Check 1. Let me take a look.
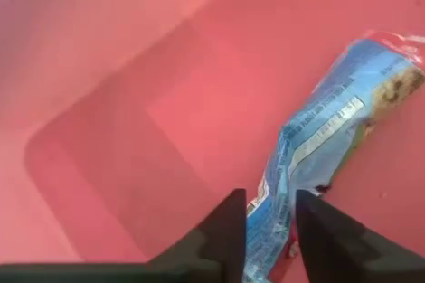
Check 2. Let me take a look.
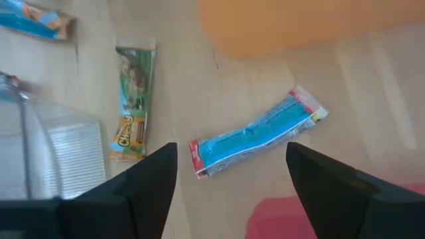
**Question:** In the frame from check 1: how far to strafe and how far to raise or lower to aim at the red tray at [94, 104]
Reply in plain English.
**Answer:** The in-plane displacement between the gripper axis and the red tray at [94, 104] amounts to 9.5 cm left and 2.7 cm up.

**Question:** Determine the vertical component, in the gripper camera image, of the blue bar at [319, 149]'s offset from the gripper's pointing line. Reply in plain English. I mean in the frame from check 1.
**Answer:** To bring the jaws onto the blue bar at [319, 149] vertically in the wrist view, the gripper should travel 1.9 cm up.

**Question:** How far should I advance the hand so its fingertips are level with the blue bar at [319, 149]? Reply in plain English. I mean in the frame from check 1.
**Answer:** Along the tool axis, the blue bar at [319, 149] sits beyond the tool tip by 1.3 cm.

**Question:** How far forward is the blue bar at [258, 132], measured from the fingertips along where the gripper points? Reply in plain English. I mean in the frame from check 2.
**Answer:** The approach-axis offset between the TCP and the blue bar at [258, 132] is 9.5 cm.

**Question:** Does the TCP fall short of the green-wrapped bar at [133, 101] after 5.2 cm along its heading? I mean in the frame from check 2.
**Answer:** yes

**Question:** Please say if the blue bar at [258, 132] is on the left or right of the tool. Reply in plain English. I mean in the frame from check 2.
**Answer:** To center on the blue bar at [258, 132], the arm must translate right.

